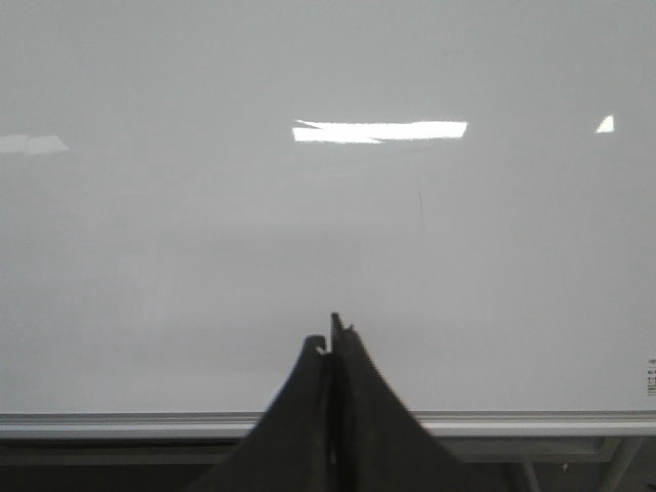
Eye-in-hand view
**How far forward, along the gripper's axis, is the board @ (328,256) from the tips of the jaws? Report lengths in inches. Number only.**
8.8

**Going 4 inches along the direction the fingers point: short of the small label @ (651,379) still?**
yes

**side-to-side offset of the small label @ (651,379) from fingertips
Report lengths in inches. Number only. Use signs: + is right.**
+8.9

**does the gripper's pointing line pass within 1 inch of the board @ (328,256)**
no

**Figure out if the end effector must move up or down in its own image frame to point at the small label @ (651,379).**
down

